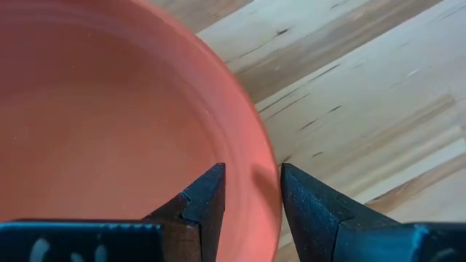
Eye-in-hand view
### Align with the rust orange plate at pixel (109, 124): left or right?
left

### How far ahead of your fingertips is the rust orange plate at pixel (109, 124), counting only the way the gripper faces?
15 millimetres

